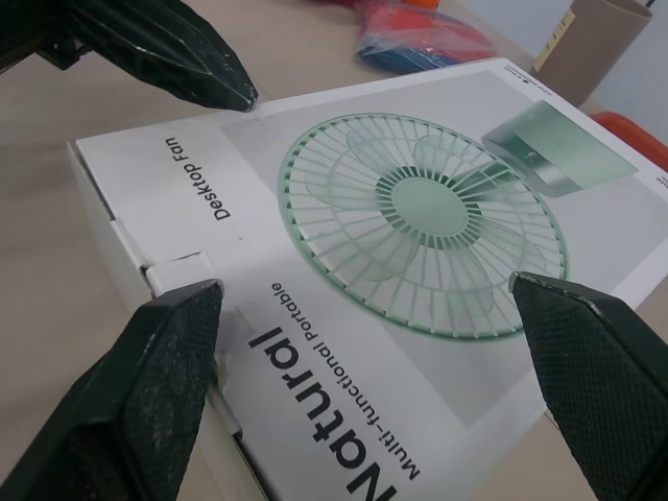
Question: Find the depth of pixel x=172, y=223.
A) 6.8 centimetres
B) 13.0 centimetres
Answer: B

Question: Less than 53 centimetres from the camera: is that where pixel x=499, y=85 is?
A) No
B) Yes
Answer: B

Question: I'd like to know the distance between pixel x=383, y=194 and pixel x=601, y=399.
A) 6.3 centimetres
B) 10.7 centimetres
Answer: B

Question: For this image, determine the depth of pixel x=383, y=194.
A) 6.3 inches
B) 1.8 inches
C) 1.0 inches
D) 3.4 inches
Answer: A

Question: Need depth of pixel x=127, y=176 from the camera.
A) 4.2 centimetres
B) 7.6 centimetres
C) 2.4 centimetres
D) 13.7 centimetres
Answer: D

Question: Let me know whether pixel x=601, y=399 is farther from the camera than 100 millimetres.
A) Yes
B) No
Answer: B

